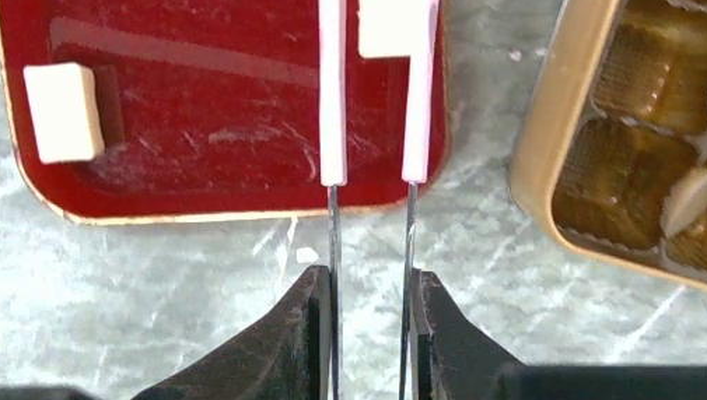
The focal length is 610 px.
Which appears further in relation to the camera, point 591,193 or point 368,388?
point 368,388

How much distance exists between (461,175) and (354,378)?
10.4 centimetres

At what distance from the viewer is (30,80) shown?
0.782ft

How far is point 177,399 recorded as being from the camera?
73 millimetres

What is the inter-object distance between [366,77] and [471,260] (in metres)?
0.091

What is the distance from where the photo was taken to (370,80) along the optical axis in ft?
0.812

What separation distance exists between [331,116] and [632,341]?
0.646 ft

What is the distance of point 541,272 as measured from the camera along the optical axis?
0.860 ft

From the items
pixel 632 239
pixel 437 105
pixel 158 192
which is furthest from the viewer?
pixel 158 192

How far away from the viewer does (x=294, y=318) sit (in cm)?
10.9

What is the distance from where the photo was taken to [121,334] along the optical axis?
27.7 cm

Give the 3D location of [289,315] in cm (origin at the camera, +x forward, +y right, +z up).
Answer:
(11.1, -1.1, -2.1)

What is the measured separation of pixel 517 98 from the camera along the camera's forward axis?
0.250 m

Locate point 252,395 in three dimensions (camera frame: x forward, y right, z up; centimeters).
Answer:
(7.4, -1.2, -2.4)

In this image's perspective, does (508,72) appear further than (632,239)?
Yes

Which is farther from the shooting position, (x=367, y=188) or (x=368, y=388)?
(x=368, y=388)

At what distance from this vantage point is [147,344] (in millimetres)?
277

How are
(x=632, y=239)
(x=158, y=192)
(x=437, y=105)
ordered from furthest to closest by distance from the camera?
(x=158, y=192) → (x=437, y=105) → (x=632, y=239)

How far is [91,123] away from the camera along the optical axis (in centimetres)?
24.4

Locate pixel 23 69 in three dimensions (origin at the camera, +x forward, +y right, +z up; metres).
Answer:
(0.238, -0.124, 0.049)

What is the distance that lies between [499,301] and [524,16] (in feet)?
0.401

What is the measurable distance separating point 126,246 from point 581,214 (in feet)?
0.626

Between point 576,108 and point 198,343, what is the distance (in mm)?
189
